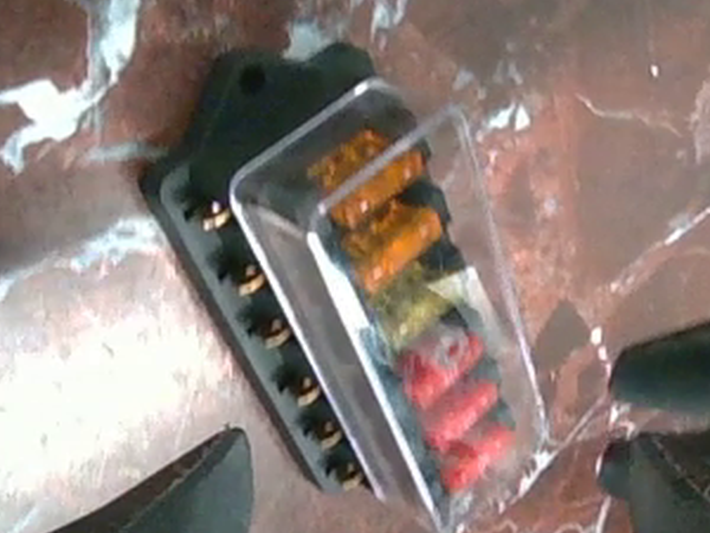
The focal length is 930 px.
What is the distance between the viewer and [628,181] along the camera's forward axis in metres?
0.273

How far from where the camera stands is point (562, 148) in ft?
0.813

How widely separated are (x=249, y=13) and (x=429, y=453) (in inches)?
3.67

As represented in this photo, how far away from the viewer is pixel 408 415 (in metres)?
0.184

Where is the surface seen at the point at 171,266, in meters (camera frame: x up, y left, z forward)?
(0.000, 0.035, 0.182)

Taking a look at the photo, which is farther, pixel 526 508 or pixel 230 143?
pixel 526 508

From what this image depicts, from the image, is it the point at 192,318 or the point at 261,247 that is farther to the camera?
the point at 192,318

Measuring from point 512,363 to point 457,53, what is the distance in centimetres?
7.1

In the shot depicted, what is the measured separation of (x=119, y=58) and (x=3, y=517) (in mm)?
87

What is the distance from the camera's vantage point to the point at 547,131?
242 millimetres

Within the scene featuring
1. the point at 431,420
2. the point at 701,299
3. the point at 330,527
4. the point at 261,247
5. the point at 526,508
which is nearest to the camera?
the point at 261,247

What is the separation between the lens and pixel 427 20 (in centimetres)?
20.4

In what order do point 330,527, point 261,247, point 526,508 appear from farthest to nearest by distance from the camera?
point 526,508 → point 330,527 → point 261,247

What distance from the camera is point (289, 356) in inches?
7.59

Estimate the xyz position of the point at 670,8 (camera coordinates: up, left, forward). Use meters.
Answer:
(0.073, -0.090, 0.260)

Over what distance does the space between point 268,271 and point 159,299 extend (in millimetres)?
26

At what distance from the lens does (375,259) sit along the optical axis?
16.5 centimetres

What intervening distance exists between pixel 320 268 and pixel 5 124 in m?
0.055

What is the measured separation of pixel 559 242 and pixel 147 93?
5.27 inches

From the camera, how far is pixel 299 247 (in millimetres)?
156

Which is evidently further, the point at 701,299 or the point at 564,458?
the point at 701,299

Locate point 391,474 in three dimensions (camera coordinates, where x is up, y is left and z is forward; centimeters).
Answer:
(-4.5, -0.8, 19.7)

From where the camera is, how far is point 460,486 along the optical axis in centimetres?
20.0
